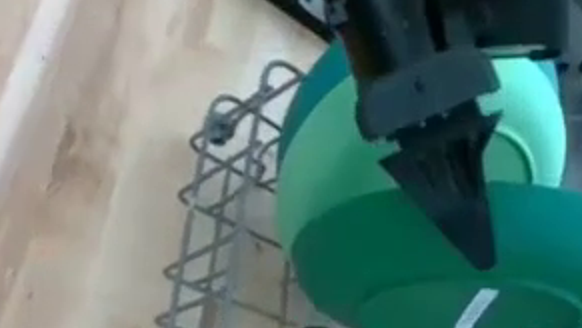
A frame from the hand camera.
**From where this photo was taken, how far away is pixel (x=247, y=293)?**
0.522 meters

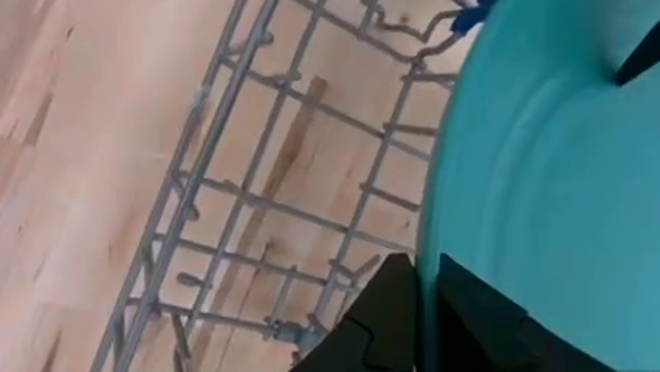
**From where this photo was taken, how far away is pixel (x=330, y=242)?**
0.325 meters

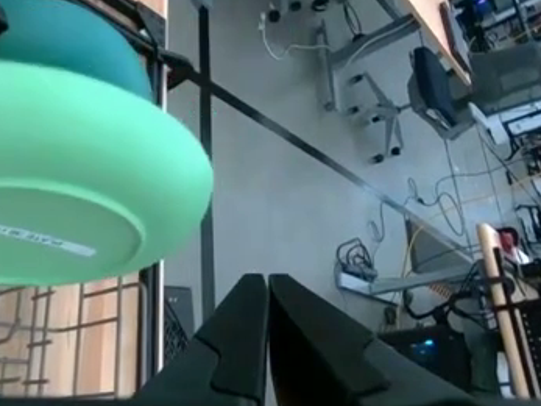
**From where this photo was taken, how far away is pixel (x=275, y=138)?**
2.629 meters

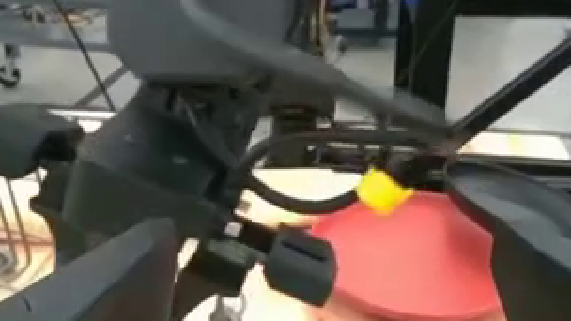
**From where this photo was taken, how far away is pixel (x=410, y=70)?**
1.281 meters

